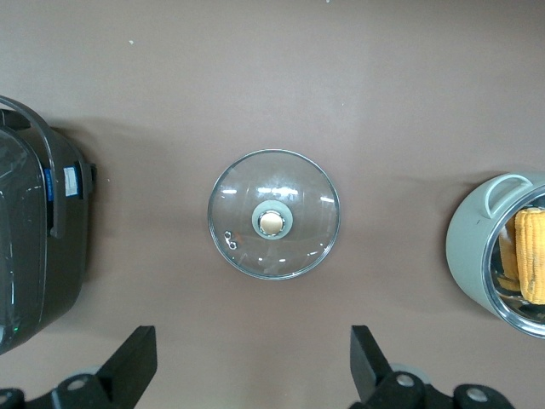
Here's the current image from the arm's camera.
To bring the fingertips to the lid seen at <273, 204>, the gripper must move 0.7 cm to the right, 3.3 cm up and 40.3 cm forward.
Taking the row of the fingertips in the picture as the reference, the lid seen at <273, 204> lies above it.
